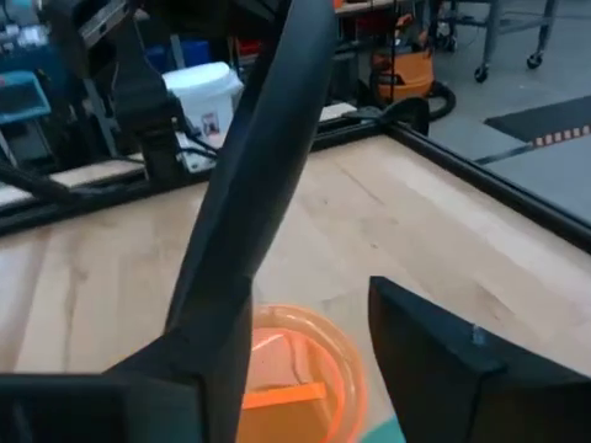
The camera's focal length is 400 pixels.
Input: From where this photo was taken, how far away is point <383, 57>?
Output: Roughly 329.8 cm.
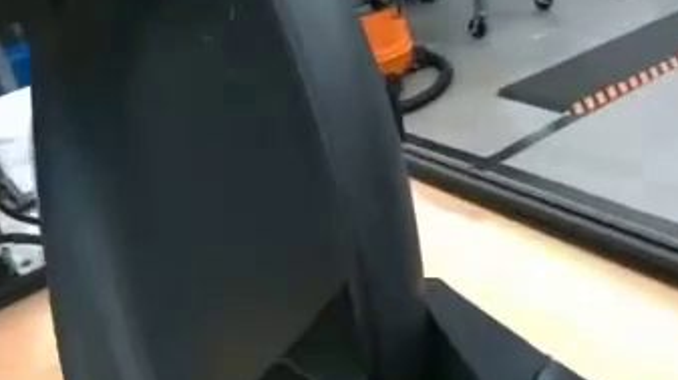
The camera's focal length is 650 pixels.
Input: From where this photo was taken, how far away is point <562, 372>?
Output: Roughly 7.2 cm.
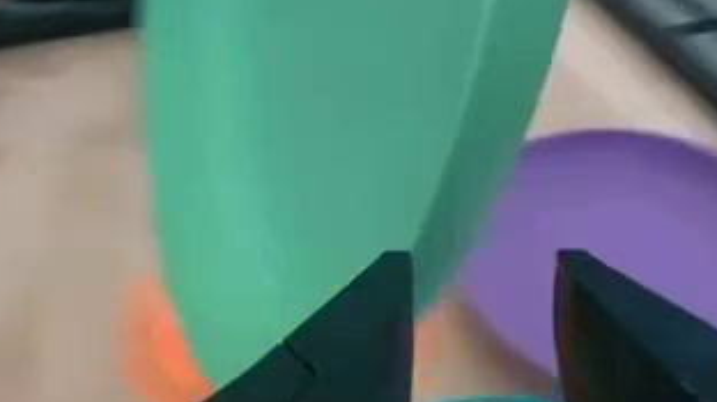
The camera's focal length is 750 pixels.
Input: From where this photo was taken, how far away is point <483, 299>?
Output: Roughly 39.0 cm.
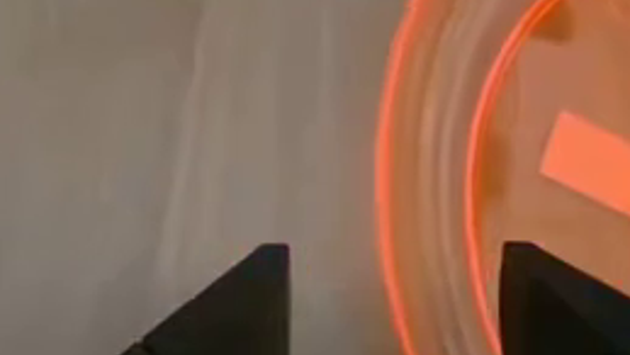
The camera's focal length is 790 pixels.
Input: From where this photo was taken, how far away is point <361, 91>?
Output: Roughly 13.5 cm.
